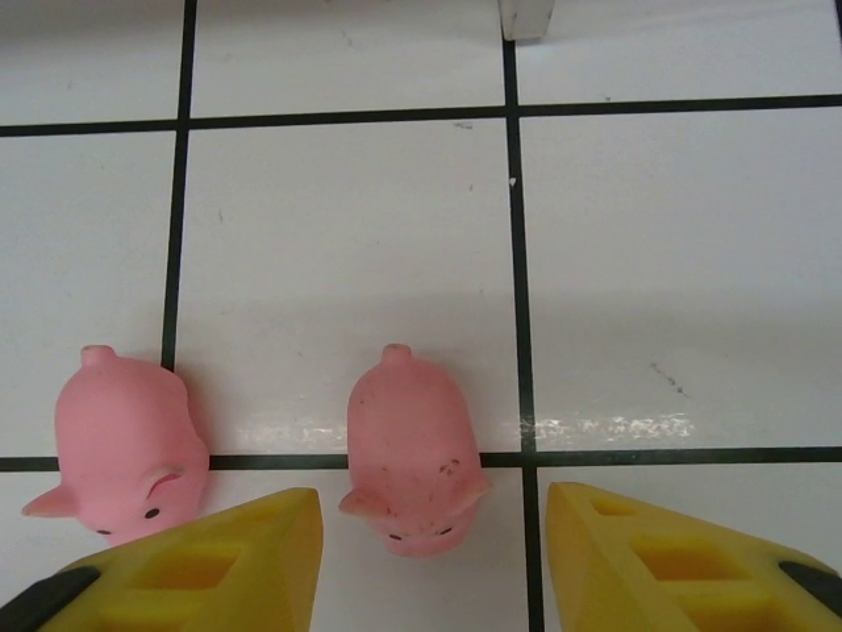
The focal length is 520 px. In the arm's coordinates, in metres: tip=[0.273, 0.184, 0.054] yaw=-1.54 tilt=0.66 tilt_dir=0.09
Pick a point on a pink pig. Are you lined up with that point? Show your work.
Pink pig: pixel (409, 447)
Going straight down, the gripper lands at: (436, 498)
Error right in the picture ≈ -0.006 m
Error up in the picture ≈ 0.010 m
Picture right, in the arm's axes = (cos(yaw), sin(yaw)) = (cos(-1.54), sin(-1.54)) = (0.031, -1.000)
Picture up, in the arm's axes = (-sin(yaw), cos(yaw)) = (1.000, 0.031)
Move = error right × picture right + error up × picture up = -0.006 × (0.031, -1.000) + 0.010 × (1.000, 0.031) = (0.010, 0.006) m
Target = tip + move = (0.273, 0.184) + (0.010, 0.006) = (0.283, 0.190) m
Length of the move = √(0.010² + 0.006²) = 0.012 m
Lined up (within 0.02 m)? 0.012 < 0.02, so yes
